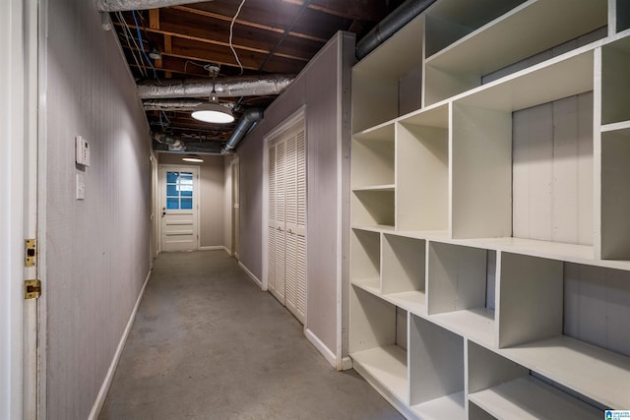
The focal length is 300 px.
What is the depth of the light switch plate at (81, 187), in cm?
150.7
